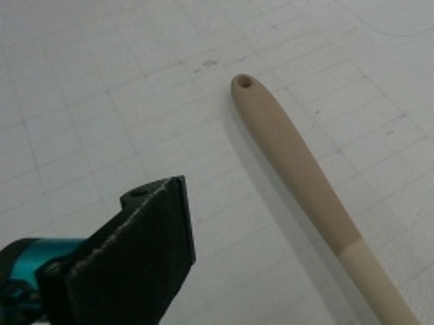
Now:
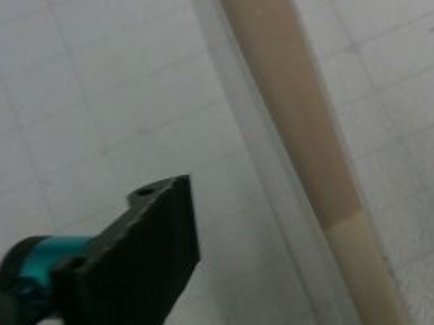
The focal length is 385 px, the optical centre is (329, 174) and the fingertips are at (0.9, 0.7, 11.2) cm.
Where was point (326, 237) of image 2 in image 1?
[340, 261]
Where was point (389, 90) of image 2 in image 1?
[367, 172]
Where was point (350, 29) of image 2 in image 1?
[334, 140]
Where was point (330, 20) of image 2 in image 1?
[321, 137]
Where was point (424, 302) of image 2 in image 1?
[425, 310]
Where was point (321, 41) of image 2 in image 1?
[317, 150]
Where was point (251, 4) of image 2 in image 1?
[270, 131]
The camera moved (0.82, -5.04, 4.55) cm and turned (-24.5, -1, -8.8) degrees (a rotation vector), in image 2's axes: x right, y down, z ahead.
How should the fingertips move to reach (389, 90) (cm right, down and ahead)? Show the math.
In image 1: (367, 172)
Lens distortion: small
Corrected for the turn = (367, 172) rotated by (24.5, 1, 8.8) degrees = (391, 4)
Shift in y = 4 − 90 = -86 px
Pixels from centre = 4 − 174 = -170 px
Depth = (focal length × move down − pixels from centre × move ahead) / shift = (385 × (-5.04) − (-170) × 4.55) / (-86) = (-1940.4 − (-773.5)) / (-86) = -1166.9 / (-86) = 13.6 cm
Right of the camera = (x − centre x) × depth / focal length = (389 − 329) × 13.6 / 385 = 2.1 cm
Down from the camera = (y − centre y) × depth / focal length = (90 − 174) × 13.6 / 385 = -3.0 cm
Offset = (right, down, depth) − fingertips = (2.1, -3.0, 13.6) − (0.9, 0.7, 11.2) = (1.2, -3.7, 2.4) cm
Between the fingers? no
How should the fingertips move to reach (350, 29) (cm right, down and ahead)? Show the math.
In image 1: (334, 140)
Lens distortion: small
Corrected for the turn = (334, 140) rotated by (24.5, 1, 8.8) degrees = (362, -42)
Shift in y = -42 − 29 = -71 px
Pixels from centre = -42 − 174 = -216 px
Depth = (focal length × move down − pixels from centre × move ahead) / shift = (385 × (-5.04) − (-216) × 4.55) / (-71) = (-1940.4 − (-982.8)) / (-71) = -957.6 / (-71) = 13.5 cm
Right of the camera = (x − centre x) × depth / focal length = (350 − 329) × 13.5 / 385 = 0.7 cm
Down from the camera = (y − centre y) × depth / focal length = (29 − 174) × 13.5 / 385 = -5.1 cm
Offset = (right, down, depth) − fingertips = (0.7, -5.1, 13.5) − (0.9, 0.7, 11.2) = (-0.2, -5.8, 2.3) cm
Between the fingers? no
